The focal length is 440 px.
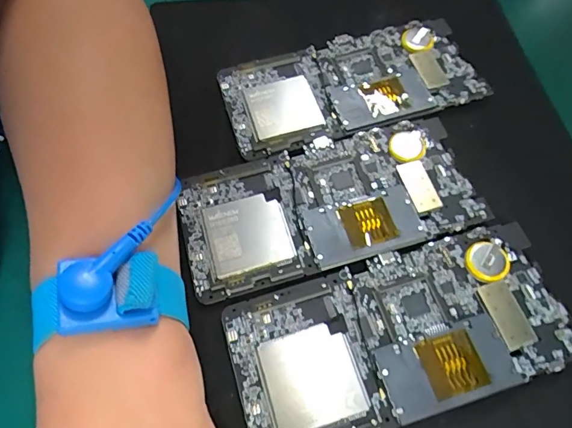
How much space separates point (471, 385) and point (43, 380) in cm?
16.7

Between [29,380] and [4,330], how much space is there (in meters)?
0.03

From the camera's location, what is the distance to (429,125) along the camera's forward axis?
25.2cm

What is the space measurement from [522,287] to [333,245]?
3.56 inches

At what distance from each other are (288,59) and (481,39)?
116 mm

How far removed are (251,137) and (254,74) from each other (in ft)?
0.16

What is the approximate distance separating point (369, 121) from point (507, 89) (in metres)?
0.08

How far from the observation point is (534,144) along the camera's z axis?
0.833ft

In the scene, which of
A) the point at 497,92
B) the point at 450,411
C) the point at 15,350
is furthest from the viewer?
the point at 497,92

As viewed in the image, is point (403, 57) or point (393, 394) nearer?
point (393, 394)

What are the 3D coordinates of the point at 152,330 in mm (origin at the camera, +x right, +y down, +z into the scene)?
(-47, 41, 155)

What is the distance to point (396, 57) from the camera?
0.886 ft

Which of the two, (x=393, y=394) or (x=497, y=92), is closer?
(x=393, y=394)

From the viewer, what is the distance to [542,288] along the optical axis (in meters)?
0.21

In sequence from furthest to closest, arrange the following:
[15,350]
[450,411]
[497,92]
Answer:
[497,92]
[15,350]
[450,411]

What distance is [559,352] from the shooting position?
19.5 cm

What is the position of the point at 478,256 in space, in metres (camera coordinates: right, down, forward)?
(0.094, 0.021, 0.215)

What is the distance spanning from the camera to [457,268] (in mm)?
214

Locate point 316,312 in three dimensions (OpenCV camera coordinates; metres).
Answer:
(0.014, 0.047, 0.209)

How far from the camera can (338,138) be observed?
25.1 centimetres

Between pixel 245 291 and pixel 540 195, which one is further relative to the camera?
pixel 540 195

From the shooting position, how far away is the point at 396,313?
8.14 inches

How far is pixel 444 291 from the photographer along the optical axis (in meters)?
0.21
